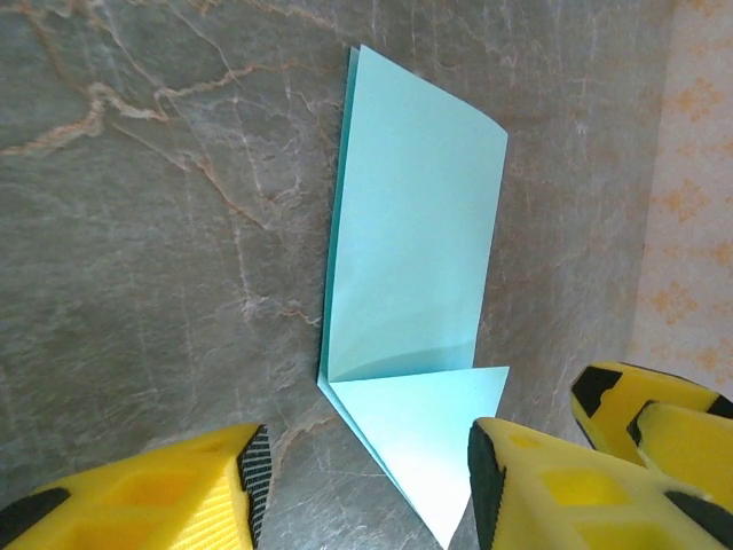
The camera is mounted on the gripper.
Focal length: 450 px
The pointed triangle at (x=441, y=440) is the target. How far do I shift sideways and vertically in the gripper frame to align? 31 millimeters to the right, then 72 millimeters down.
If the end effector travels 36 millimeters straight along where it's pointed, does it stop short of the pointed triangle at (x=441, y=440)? Yes.
